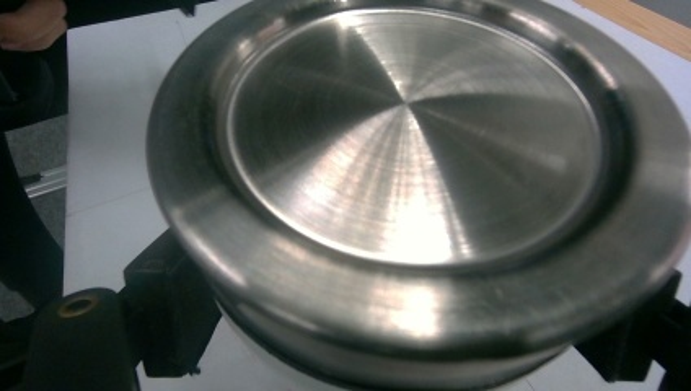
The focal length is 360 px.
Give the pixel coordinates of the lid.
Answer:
(408,153)

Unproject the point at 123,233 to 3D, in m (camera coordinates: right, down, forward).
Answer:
(-0.137, 0.024, 0.217)

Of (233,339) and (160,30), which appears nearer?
(233,339)

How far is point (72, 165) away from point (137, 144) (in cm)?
4.5

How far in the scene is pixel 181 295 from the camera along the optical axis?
2.92 inches

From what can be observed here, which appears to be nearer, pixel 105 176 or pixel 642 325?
pixel 642 325

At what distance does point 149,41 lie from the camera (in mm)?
349

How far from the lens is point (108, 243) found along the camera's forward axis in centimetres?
21.3

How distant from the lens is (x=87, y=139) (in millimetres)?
268

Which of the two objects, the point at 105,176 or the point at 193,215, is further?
the point at 105,176

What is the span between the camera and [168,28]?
0.364 metres

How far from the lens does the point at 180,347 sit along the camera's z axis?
0.246ft

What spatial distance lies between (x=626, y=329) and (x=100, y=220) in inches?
10.31

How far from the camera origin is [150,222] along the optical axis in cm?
22.1

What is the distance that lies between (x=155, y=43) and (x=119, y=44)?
0.116 ft

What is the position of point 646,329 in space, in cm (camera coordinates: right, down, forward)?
(6.2, 2.8, 7.2)

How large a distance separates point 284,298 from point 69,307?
4.3 cm

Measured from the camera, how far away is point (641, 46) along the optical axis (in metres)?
0.324
